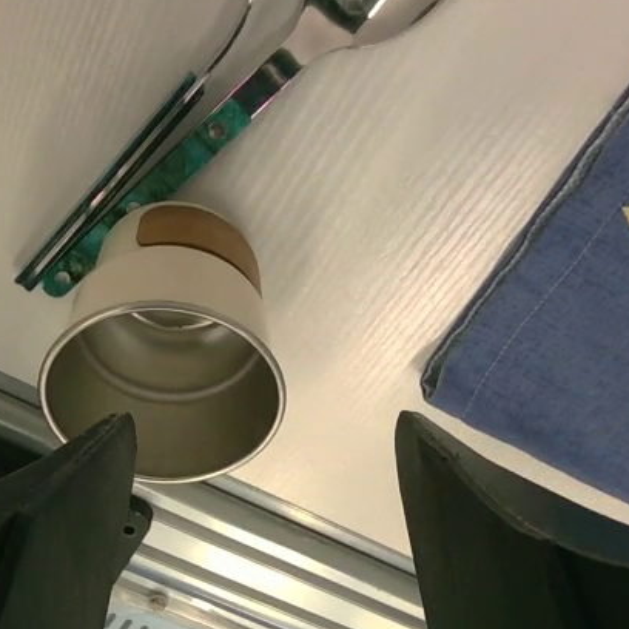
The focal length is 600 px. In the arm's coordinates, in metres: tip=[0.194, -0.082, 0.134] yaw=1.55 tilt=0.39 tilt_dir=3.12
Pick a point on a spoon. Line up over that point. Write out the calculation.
Spoon: pixel (346, 13)
Spot straight below the gripper: (264, 340)
Offset right in the picture ≈ 0.029 m
Offset up in the picture ≈ 0.094 m
Picture right, in the arm's axes = (cos(yaw), sin(yaw)) = (cos(1.55), sin(1.55)) = (0.021, 1.000)
Picture up, in the arm's axes = (-sin(yaw), cos(yaw)) = (-1.000, 0.021)
Move = offset right * picture right + offset up * picture up = 0.029 * (0.021, 1.000) + 0.094 * (-1.000, 0.021) = (-0.093, 0.031) m
New position = tip + move = (0.194, -0.082) + (-0.093, 0.031) = (0.101, -0.051) m
Length of the move = sqrt((-0.093)^2 + 0.031^2) = 0.098 m
Already lined up (within 0.02 m)? 0.098 >= 0.02, so no
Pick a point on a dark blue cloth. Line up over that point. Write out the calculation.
Dark blue cloth: pixel (595, 355)
Spot straight below the gripper: (264, 340)
Offset right in the picture ≈ 0.147 m
Offset up in the picture ≈ -0.042 m
Picture right, in the arm's axes = (cos(yaw), sin(yaw)) = (cos(1.55), sin(1.55)) = (0.021, 1.000)
Picture up, in the arm's axes = (-sin(yaw), cos(yaw)) = (-1.000, 0.021)
Move = offset right * picture right + offset up * picture up = 0.147 * (0.021, 1.000) + (-0.042) * (-1.000, 0.021) = (0.045, 0.146) m
New position = tip + move = (0.194, -0.082) + (0.045, 0.146) = (0.239, 0.064) m
Length of the move = sqrt(0.045^2 + 0.146^2) = 0.153 m
Already lined up (within 0.02 m)? 0.153 >= 0.02, so no
